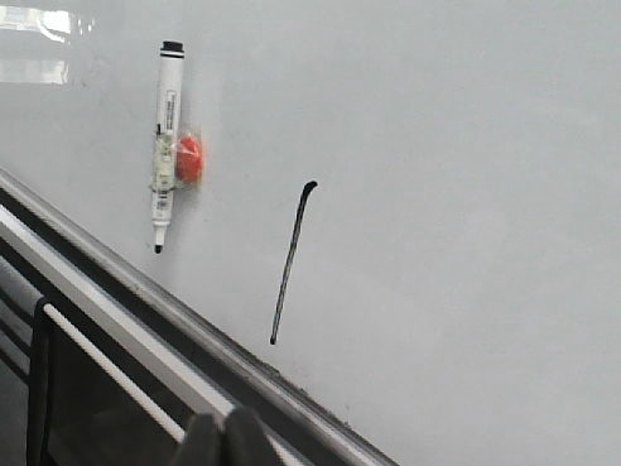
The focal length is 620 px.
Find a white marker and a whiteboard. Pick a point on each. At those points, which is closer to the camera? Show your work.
White marker: pixel (173, 56), depth ~ 38.3 cm
Whiteboard: pixel (453, 322), depth ~ 29.2 cm
Compare the depths: 29.2 < 38.3
Closer: whiteboard
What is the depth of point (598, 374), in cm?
25.0
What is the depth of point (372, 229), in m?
0.317
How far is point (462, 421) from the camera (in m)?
0.298
